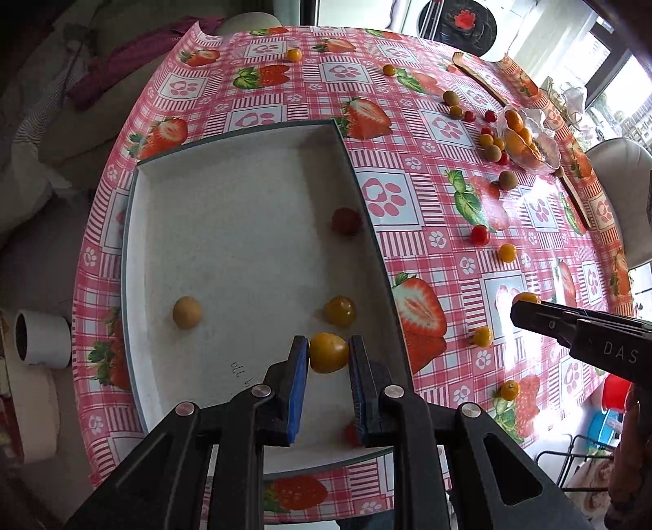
Judge whether the white tray @ (x=245, y=135) lies more than 100 mm away from the camera.
=> Yep
Please determine whether the red tomato @ (x=346, y=220) is closer to the camera than the tan longan @ (x=186, y=312).
=> Nope
what's the real distance the tan longan @ (x=186, y=312) to the yellow cherry tomato @ (x=328, y=353)
[mm]
=> 120 mm
